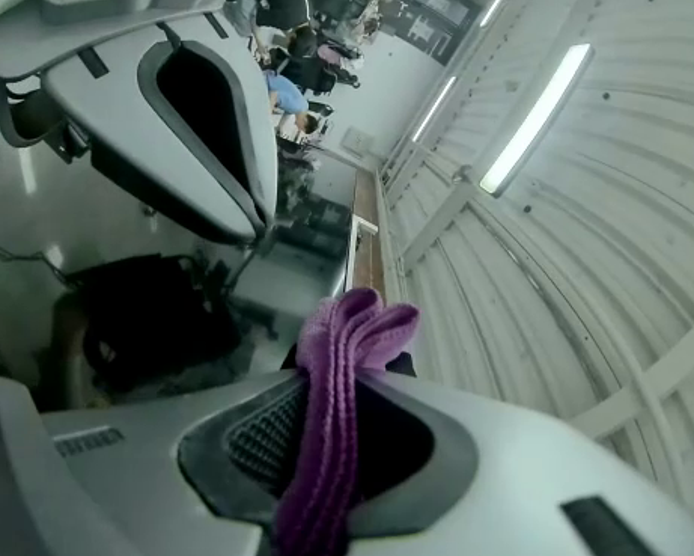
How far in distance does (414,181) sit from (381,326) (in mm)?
4143

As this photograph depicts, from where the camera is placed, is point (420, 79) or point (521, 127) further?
point (420, 79)

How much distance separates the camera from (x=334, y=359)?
4.19 inches

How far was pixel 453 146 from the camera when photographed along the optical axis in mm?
2757

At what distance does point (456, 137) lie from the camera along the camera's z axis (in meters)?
2.770

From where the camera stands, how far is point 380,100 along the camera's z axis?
432.9 cm

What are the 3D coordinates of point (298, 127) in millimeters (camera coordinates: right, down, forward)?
(-535, -1729, 2269)

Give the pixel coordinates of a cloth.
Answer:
(321, 484)

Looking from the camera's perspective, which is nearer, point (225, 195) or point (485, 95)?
point (225, 195)

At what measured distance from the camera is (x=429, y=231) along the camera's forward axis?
2.289m

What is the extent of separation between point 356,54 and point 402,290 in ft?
11.830

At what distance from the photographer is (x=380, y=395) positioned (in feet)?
0.291

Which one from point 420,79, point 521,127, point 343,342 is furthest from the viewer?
point 420,79

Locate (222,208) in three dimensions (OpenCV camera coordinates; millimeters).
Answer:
(-50, -28, 82)

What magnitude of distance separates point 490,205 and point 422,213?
127.5 cm

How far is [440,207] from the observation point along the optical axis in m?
2.118

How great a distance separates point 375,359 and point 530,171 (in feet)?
6.777

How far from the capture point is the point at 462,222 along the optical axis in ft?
6.695
